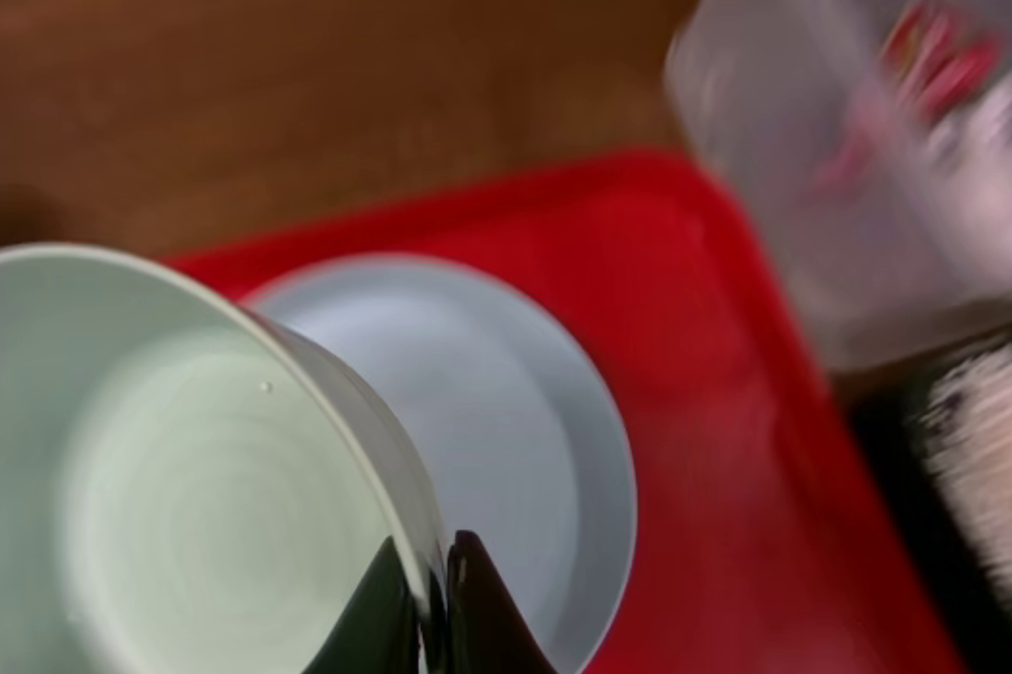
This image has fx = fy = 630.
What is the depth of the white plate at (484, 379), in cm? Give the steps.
Actual span ≈ 16.8 cm
Edges: (357, 257), (627, 579)
Span in the image = √((627 − 357)² + (579 − 257)²) = 420 px
Distance from the camera = focal length × actual span ÷ span in the image = 630 × 16.8 ÷ 420 = 25.2 cm
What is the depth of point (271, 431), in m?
0.12
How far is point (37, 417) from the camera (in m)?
0.12
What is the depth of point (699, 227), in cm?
28.9
